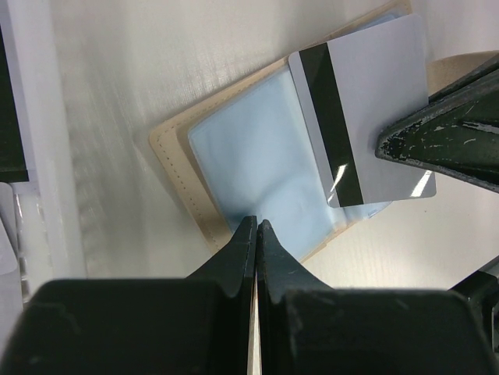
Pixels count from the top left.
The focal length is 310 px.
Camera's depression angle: 63 degrees
